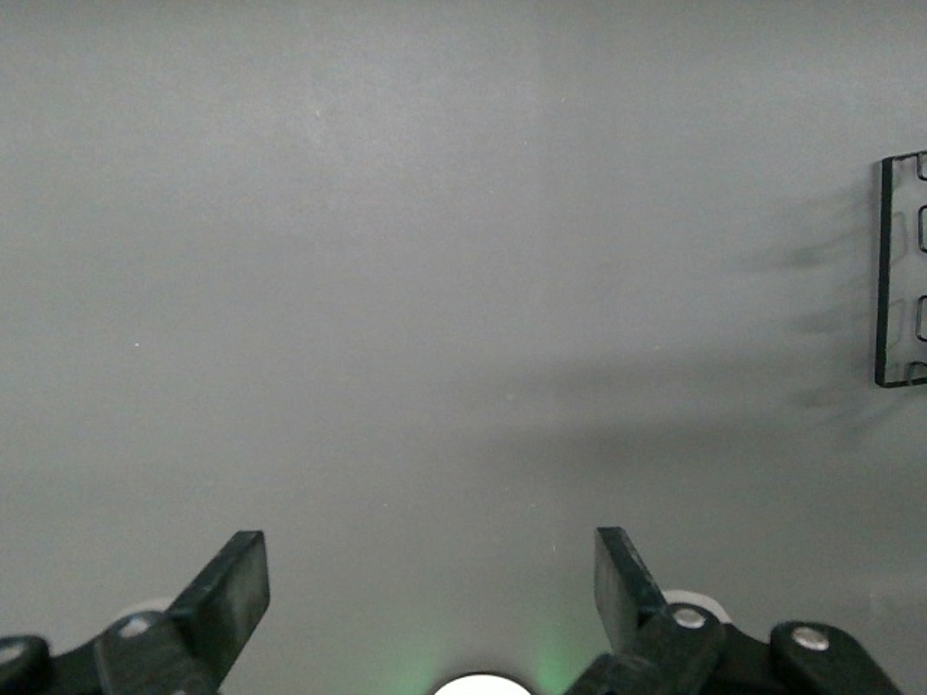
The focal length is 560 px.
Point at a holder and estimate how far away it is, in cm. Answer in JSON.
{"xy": [901, 272], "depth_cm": 54.4}
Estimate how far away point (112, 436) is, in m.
0.600
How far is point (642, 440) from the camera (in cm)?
58.9
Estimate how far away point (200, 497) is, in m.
0.614
